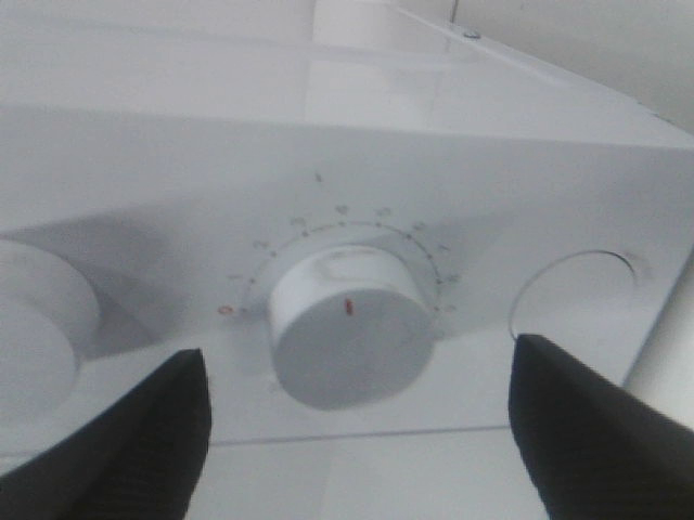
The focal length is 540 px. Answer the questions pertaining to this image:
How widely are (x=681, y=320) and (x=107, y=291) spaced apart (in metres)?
0.16

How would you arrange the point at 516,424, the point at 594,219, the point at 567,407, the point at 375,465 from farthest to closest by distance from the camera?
the point at 375,465 → the point at 594,219 → the point at 516,424 → the point at 567,407

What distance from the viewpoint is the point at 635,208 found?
0.13 meters

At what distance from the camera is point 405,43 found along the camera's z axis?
9.08 inches

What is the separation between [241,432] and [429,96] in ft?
0.34

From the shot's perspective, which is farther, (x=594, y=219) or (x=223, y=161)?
(x=594, y=219)

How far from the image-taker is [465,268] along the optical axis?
0.13m

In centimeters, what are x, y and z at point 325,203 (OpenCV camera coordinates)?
(-0.5, -0.8, 11.7)

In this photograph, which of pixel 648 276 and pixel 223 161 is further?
pixel 648 276

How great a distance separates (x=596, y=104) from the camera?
159 millimetres

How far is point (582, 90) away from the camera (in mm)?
178

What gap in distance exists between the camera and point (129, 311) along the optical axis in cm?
12.2

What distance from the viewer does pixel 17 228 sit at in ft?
0.35

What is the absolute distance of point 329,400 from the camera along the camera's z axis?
12.4cm

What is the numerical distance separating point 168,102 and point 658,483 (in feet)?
0.33

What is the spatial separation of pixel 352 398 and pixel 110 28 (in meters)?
0.13

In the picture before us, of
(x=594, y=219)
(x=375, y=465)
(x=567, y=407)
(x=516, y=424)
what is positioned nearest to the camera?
(x=567, y=407)

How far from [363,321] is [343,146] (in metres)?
0.04

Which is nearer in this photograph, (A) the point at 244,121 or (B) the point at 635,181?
(A) the point at 244,121

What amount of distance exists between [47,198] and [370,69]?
0.10 metres

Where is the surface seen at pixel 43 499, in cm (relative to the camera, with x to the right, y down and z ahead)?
(-3.6, 3.1, 6.5)

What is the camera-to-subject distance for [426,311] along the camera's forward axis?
11.7cm

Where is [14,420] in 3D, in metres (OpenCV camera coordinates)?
(-0.067, 0.037, 0.111)
